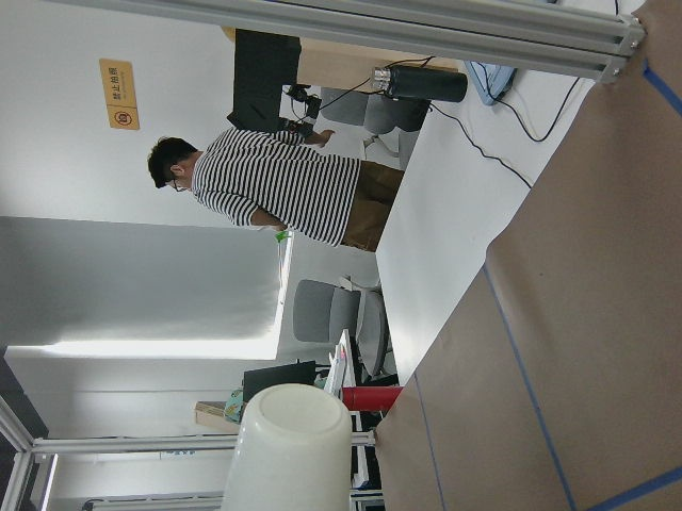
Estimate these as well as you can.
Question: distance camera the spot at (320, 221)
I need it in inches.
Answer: Depth: 84.4 inches.

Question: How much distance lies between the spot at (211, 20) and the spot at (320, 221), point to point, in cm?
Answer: Roughly 168.1 centimetres in a straight line.

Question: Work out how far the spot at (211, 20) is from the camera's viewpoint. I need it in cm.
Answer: It's about 46.5 centimetres away.

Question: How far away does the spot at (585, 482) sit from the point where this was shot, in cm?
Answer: Approximately 58.5 centimetres.

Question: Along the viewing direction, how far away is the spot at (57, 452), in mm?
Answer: That's 1280 millimetres.

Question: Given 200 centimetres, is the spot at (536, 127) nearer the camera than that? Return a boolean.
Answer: True

